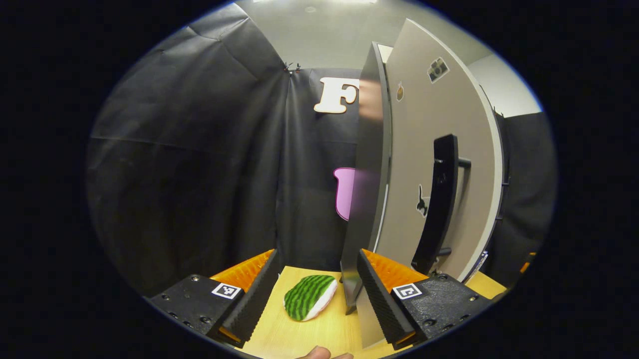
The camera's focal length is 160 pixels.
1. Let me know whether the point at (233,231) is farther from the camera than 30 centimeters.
yes
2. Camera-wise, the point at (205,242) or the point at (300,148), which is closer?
It's the point at (205,242).
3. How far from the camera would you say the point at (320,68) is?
Depth: 80.3 centimeters.
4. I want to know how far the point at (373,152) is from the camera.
Its depth is about 37.2 centimeters.
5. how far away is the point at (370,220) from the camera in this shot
Its depth is about 32.8 centimeters.
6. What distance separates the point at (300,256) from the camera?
Roughly 79.8 centimeters.
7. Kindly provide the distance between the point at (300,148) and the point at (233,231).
I'd say 54.7 centimeters.
